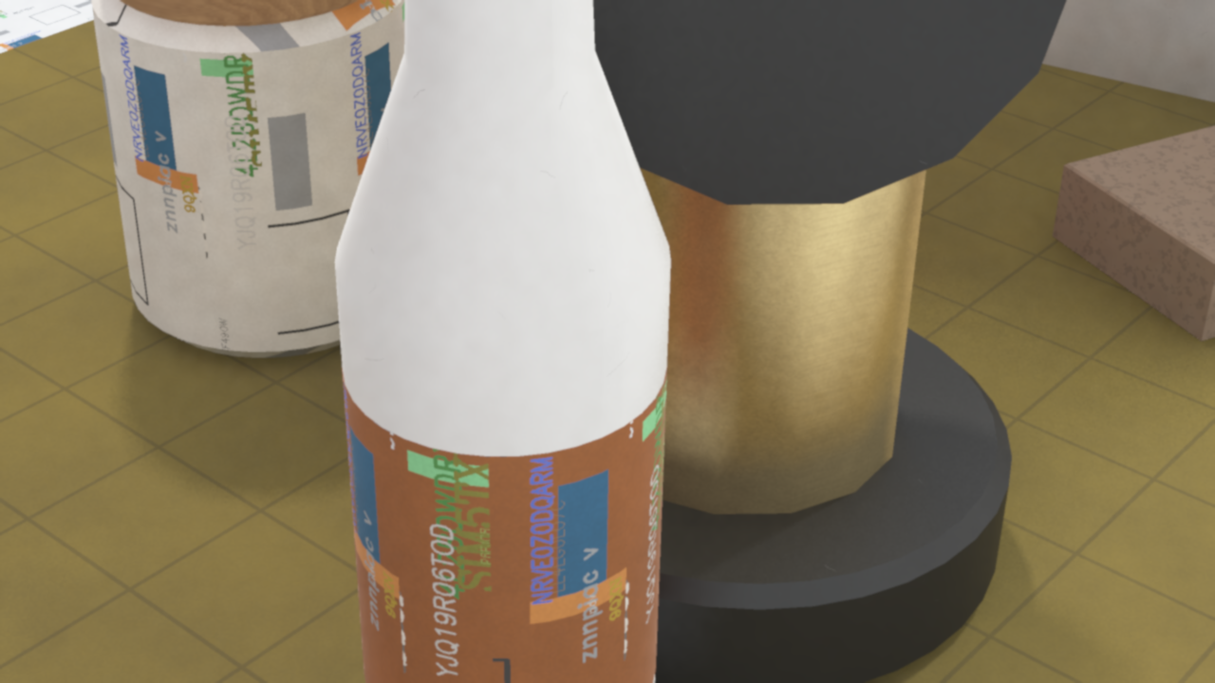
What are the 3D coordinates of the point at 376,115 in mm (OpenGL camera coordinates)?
(-65, 63, -536)

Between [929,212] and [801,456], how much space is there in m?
0.224

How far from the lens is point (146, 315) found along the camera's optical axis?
56.9cm

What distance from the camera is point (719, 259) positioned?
412mm

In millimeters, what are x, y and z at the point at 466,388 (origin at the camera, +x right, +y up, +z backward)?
(-24, -8, -325)

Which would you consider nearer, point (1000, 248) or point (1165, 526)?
point (1165, 526)

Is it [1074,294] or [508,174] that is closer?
[508,174]

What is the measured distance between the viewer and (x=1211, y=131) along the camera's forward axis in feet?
2.087

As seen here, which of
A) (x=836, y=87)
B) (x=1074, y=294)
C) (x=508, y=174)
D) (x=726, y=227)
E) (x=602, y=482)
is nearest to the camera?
(x=508, y=174)

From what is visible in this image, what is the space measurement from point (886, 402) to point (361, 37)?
0.581 feet

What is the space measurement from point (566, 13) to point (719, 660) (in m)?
0.181

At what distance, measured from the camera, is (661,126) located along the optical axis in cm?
37.4

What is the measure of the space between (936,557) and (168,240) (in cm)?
23.7

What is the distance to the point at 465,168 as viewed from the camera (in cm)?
31.3

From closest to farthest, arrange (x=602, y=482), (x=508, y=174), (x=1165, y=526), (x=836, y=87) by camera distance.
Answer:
1. (x=508, y=174)
2. (x=602, y=482)
3. (x=836, y=87)
4. (x=1165, y=526)

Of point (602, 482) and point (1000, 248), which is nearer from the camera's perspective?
point (602, 482)

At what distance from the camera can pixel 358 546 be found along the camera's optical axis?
36.8 centimetres

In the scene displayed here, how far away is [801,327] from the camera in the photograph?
1.382 ft

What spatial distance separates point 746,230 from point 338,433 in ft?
0.560

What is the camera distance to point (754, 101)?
0.372 m

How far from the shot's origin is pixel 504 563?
1.130 feet

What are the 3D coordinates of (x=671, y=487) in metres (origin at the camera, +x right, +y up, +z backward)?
(0.015, -0.034, -0.450)
